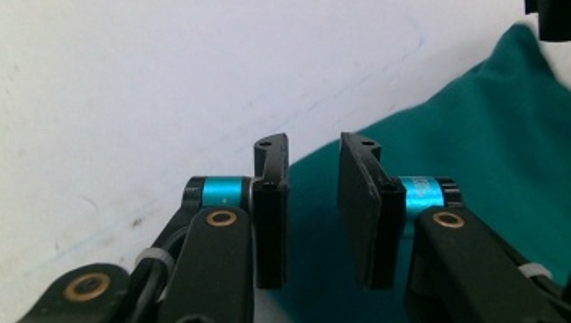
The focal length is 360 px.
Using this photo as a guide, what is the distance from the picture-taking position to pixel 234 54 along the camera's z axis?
0.21 meters

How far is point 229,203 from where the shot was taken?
0.09 m

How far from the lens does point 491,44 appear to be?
25.6cm

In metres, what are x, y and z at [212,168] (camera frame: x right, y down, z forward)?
(-0.033, 0.003, 0.162)

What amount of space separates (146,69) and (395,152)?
0.464 feet

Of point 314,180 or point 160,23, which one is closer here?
point 314,180

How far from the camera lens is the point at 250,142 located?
174mm

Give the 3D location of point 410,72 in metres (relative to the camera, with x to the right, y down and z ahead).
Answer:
(0.079, -0.056, 0.224)

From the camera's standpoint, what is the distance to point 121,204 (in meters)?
0.14

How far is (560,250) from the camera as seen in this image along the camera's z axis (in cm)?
15.1

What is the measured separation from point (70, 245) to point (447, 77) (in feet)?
0.74

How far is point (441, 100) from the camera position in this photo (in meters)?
0.20

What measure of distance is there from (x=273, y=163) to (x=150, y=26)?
0.17 metres

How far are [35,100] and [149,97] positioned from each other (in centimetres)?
5.4

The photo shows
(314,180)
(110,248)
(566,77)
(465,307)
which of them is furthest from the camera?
(566,77)

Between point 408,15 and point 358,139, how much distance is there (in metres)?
0.20

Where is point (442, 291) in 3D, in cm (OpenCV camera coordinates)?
(2.8, 2.3, 6.2)

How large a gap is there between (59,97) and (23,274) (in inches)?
3.61

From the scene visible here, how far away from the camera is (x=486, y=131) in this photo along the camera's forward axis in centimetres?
18.7

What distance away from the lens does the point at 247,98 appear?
0.19 metres

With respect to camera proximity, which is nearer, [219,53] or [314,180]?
[314,180]

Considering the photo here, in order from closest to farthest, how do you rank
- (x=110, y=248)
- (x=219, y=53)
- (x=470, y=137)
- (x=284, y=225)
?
(x=284, y=225), (x=110, y=248), (x=470, y=137), (x=219, y=53)

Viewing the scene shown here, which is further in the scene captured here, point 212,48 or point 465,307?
point 212,48
